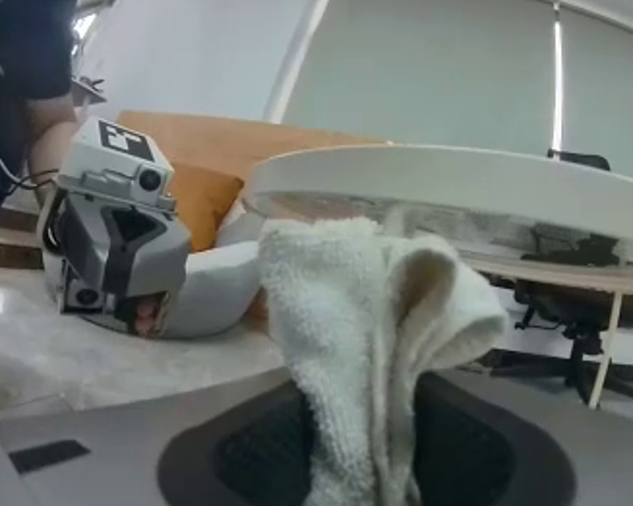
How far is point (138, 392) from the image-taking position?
593mm

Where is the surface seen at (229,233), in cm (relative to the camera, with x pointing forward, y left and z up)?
(130.4, 38.9, 8.2)

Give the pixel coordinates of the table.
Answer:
[517,202]

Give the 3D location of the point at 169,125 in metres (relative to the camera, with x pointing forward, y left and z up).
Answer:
(1.749, 0.984, 0.803)

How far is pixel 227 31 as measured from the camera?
1800mm

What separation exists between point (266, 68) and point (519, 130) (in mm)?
1680

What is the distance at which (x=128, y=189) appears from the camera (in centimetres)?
22.6

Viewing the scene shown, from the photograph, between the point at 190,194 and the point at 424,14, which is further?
the point at 424,14

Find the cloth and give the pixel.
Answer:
[359,363]

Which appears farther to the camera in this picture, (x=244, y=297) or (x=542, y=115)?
(x=542, y=115)

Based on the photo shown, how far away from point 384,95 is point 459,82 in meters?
0.51

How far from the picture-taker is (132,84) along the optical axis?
2.01 m

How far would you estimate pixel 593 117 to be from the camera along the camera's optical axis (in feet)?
4.21

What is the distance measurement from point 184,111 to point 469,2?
2.22m

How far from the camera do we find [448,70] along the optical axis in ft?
5.13

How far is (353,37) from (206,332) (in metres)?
2.03

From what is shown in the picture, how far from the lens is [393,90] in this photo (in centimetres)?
165.9

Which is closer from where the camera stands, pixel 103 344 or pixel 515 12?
pixel 103 344

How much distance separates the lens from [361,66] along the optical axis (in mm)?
1719
